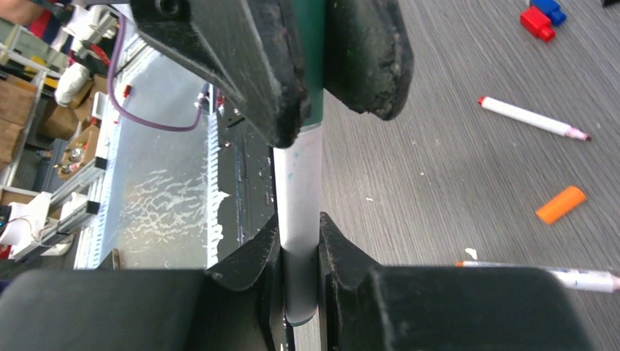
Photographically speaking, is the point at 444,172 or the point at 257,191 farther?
the point at 257,191

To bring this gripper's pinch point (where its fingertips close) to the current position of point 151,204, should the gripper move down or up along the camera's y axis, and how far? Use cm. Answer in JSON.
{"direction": "down", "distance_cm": 2.8}

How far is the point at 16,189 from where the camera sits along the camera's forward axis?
301.4 cm

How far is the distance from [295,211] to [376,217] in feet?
0.767

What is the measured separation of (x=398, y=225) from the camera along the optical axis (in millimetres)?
299

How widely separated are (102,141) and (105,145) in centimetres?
3.2

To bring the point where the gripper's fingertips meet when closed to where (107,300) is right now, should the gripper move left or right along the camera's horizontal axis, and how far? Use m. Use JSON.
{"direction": "left", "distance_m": 0.017}

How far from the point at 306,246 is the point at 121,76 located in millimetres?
1013

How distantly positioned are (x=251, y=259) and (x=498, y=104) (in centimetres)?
27.2

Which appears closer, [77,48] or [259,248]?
[259,248]

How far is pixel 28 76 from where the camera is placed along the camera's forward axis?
3.642 meters

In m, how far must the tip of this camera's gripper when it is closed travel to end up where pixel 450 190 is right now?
0.186

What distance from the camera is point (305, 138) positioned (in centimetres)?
8.3

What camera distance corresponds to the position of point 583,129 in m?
0.236

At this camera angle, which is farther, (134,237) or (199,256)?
(134,237)

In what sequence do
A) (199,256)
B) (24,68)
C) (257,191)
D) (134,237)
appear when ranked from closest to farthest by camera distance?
(257,191) → (199,256) → (134,237) → (24,68)

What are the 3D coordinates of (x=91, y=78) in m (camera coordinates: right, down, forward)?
(-2.060, -0.969, 3.006)

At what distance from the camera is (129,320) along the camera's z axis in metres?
0.031

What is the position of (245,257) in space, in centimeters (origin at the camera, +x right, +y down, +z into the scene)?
(-1.7, 2.2, 9.0)

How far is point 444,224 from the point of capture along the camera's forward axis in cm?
27.5

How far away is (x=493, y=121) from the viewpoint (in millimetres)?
276

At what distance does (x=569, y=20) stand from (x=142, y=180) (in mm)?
674

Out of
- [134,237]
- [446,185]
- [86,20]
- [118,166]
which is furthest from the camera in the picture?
[86,20]

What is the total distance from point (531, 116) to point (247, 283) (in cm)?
27.9

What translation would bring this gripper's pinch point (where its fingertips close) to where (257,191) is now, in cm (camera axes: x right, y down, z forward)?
(-6.2, -0.2, 27.5)

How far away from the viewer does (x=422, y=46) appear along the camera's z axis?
342 mm

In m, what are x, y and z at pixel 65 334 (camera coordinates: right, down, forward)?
(-0.023, 0.015, 0.030)
